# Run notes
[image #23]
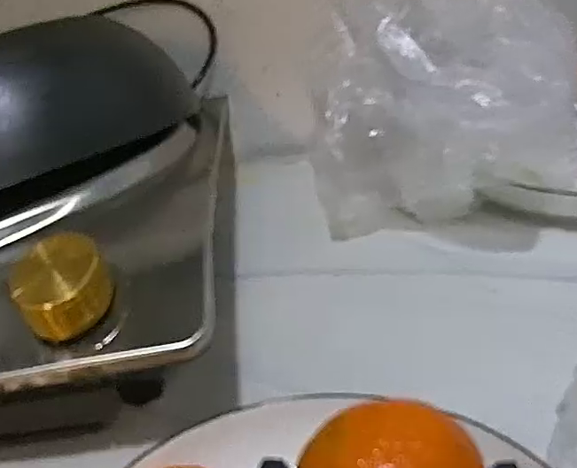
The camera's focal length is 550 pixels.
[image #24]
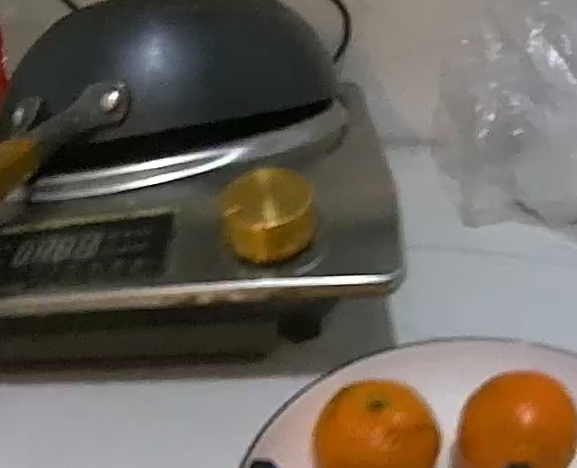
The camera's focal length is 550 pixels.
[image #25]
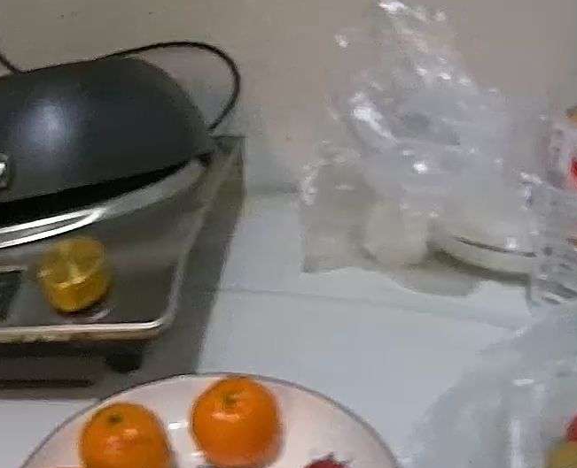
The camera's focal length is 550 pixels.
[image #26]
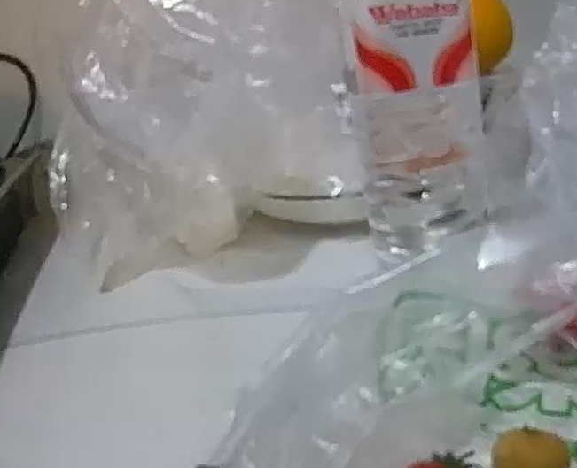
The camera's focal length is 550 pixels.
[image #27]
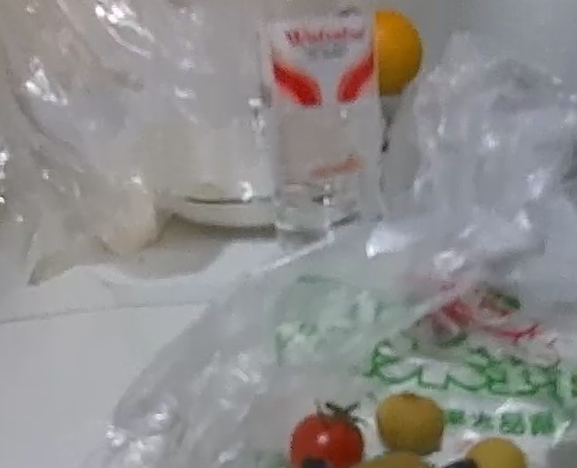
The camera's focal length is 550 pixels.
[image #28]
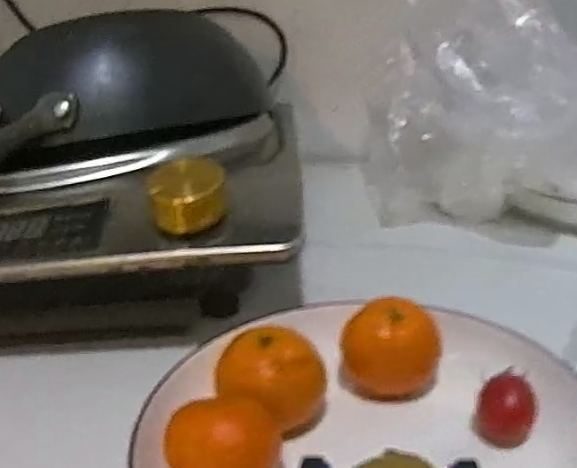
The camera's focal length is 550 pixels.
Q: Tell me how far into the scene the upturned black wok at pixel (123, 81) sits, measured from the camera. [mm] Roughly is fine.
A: 380 mm.
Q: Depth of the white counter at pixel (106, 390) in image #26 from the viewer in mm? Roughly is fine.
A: 266 mm.
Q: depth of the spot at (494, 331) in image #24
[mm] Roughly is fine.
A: 277 mm.
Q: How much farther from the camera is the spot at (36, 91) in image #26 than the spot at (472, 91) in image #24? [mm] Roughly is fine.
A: 143 mm.
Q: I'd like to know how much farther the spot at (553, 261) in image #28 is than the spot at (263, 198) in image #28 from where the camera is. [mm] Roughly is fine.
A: 99 mm.
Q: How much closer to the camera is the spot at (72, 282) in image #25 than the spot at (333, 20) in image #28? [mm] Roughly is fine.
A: 358 mm.
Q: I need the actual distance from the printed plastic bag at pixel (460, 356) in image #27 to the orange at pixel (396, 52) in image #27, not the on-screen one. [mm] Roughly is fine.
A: 360 mm.
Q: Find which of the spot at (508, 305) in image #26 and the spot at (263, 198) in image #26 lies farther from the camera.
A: The spot at (263, 198) in image #26.
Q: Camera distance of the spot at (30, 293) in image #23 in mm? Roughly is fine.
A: 182 mm.
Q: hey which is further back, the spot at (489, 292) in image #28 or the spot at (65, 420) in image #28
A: The spot at (489, 292) in image #28.
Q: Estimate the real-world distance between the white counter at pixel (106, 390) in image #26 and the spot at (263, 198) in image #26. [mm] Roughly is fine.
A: 155 mm.
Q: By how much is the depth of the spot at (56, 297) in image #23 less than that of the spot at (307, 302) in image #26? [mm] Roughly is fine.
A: 113 mm.
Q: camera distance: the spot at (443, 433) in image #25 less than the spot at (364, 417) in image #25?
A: Yes.
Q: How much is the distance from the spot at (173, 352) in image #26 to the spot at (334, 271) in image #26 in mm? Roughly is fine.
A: 104 mm.
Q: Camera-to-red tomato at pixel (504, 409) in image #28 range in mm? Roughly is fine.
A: 186 mm.
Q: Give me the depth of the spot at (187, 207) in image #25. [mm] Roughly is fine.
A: 395 mm.
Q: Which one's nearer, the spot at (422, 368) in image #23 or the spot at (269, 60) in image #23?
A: The spot at (422, 368) in image #23.
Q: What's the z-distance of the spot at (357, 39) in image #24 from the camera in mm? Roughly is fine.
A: 592 mm.
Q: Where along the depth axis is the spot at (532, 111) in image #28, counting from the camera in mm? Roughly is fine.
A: 351 mm.
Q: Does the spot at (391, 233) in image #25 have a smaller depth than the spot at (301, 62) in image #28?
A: Yes.
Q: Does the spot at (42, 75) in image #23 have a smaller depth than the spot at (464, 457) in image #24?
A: No.
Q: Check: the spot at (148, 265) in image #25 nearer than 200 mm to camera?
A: No.
